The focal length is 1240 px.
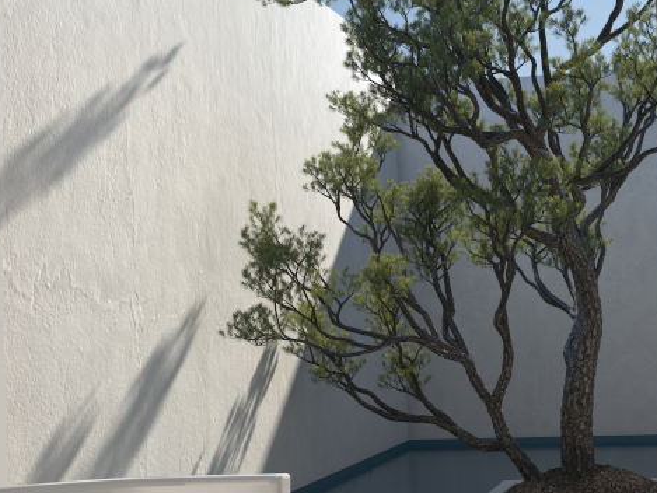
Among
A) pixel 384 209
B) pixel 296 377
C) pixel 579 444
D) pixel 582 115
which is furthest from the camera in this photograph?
pixel 296 377

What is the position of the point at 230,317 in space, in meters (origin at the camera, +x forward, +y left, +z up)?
(6.30, 0.49, -0.36)

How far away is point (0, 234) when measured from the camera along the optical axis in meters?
4.39

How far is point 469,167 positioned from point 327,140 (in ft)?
6.19

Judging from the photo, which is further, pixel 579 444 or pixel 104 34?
pixel 579 444

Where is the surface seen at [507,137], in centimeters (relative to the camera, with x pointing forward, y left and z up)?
(592, -86, 52)

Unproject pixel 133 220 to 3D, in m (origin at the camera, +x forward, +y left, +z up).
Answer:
(5.35, 0.82, 0.11)

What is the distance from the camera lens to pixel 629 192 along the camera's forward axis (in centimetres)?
913

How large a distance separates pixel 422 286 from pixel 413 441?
1.20 m

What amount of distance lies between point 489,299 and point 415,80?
13.2 feet

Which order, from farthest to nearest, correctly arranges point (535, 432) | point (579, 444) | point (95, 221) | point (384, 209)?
1. point (535, 432)
2. point (384, 209)
3. point (579, 444)
4. point (95, 221)

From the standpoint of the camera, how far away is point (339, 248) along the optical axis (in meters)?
8.12

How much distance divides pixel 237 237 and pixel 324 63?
198 centimetres

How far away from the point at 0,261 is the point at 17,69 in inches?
27.8

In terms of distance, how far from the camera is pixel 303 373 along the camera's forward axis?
7305 millimetres

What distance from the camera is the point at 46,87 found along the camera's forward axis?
474cm

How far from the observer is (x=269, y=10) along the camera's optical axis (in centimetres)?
709

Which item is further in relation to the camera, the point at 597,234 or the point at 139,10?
the point at 597,234

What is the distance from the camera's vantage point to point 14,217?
4488 millimetres

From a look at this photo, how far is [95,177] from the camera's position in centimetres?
506

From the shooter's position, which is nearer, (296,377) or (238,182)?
(238,182)

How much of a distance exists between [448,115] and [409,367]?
4.59 ft

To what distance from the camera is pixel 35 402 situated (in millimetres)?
4553
